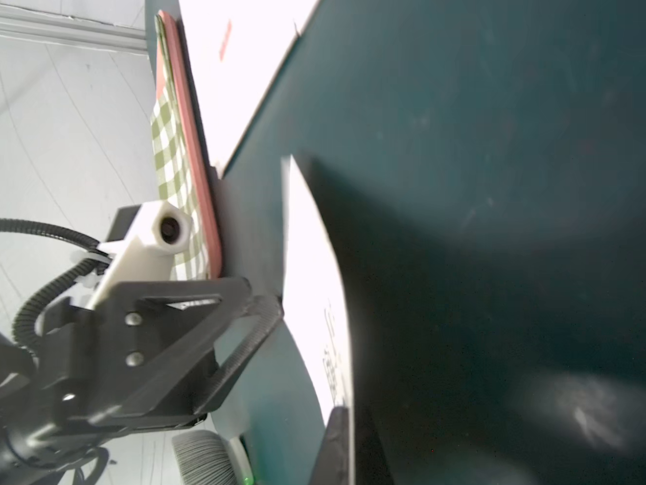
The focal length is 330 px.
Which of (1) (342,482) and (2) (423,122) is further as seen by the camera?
(2) (423,122)

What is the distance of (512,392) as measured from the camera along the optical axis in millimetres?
84

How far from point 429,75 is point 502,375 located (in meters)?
0.08

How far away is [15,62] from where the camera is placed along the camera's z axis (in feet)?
1.97

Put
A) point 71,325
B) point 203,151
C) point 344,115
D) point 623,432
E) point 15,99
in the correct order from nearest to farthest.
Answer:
point 623,432, point 344,115, point 71,325, point 203,151, point 15,99

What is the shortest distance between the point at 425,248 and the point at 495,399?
44mm

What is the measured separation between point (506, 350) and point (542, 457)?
0.03 m

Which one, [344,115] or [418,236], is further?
[344,115]

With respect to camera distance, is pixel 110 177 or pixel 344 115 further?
pixel 110 177

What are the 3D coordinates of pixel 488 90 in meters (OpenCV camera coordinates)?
(0.039, -0.034, 0.076)

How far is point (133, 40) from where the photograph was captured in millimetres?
684

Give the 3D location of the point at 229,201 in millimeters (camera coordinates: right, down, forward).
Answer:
(-77, -33, 280)

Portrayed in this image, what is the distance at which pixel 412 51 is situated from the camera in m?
0.09

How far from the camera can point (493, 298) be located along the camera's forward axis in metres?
0.09

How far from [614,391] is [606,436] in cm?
1.0

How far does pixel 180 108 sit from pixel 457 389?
0.35 m

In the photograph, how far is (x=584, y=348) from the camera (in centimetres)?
6.8

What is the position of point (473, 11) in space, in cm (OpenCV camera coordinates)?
(3.6, -5.1, 7.6)

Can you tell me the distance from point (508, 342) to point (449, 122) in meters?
0.06

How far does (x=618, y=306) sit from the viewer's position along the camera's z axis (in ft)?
0.20

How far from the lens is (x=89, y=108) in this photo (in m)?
0.64

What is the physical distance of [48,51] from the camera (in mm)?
627

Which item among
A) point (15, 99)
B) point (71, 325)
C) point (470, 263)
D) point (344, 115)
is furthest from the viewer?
point (15, 99)
